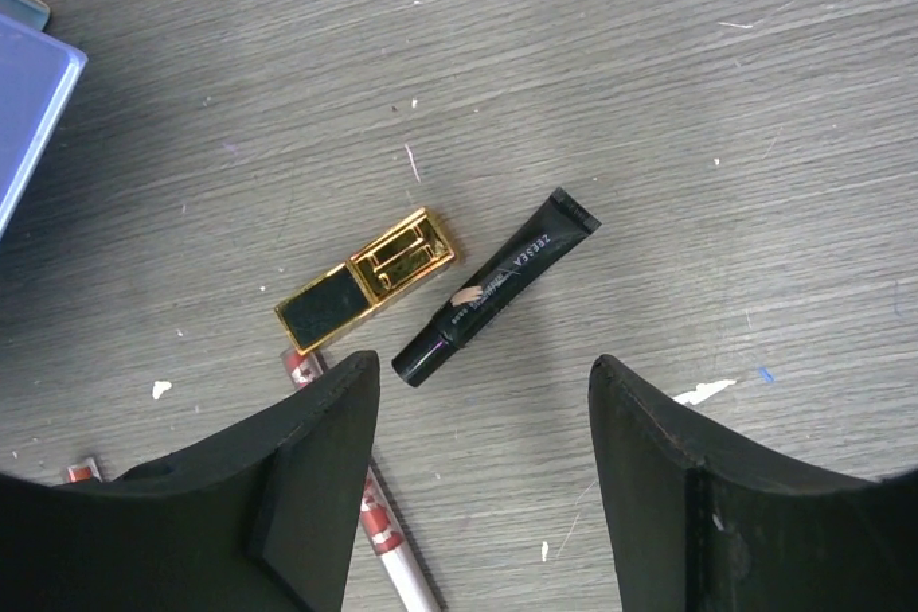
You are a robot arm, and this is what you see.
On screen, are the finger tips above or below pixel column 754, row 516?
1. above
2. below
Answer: 1
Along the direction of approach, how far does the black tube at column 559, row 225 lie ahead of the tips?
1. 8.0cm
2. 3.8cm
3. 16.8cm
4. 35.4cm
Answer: 1
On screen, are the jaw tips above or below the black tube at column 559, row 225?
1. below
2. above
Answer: 1
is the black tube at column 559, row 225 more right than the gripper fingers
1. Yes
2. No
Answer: 1
